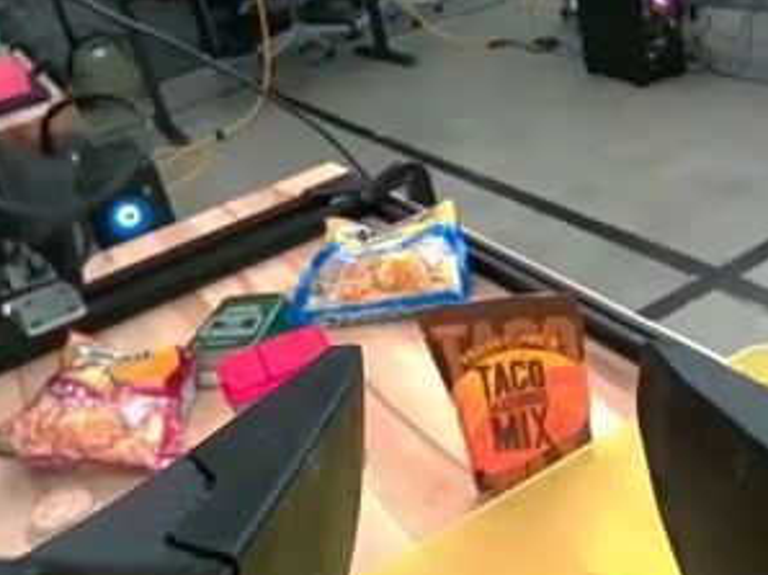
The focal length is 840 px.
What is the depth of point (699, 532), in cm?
9.7
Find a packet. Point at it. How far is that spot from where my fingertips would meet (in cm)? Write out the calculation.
Where the fingertips would meet: at (519, 389), depth ≈ 10.9 cm
Packet: at (503, 341), depth ≈ 41.2 cm
Ahead = object depth − fingertip depth = 41.2 − 10.9 = 30.3 cm
Right of the fingertips ≈ 2.2 cm
Down from the fingertips ≈ 2.8 cm
Distance = √(ahead² + right² + down²) = √(30.3² + 2.2² + 2.8²) = 30.5 cm
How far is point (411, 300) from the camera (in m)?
0.639
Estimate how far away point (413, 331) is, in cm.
62.9
